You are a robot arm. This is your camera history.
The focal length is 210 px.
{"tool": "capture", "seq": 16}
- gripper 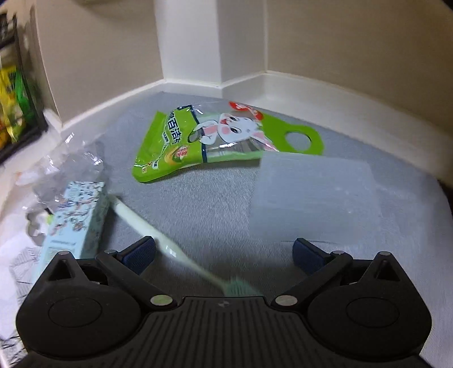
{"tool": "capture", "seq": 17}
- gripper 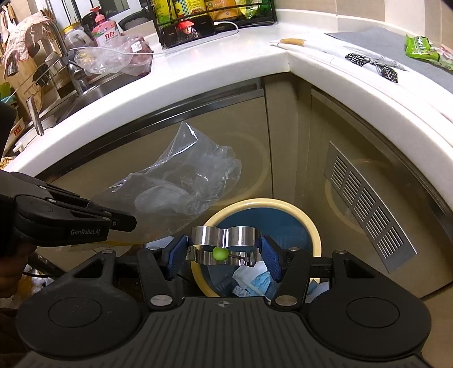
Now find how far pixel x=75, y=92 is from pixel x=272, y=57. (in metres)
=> 0.734
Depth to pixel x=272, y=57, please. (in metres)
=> 0.287
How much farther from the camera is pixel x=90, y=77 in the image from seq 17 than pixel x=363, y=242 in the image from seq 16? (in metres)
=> 0.398
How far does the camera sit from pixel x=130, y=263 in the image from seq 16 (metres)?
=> 0.094
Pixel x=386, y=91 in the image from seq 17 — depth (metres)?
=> 0.149
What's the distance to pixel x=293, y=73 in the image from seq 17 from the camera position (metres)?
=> 0.300
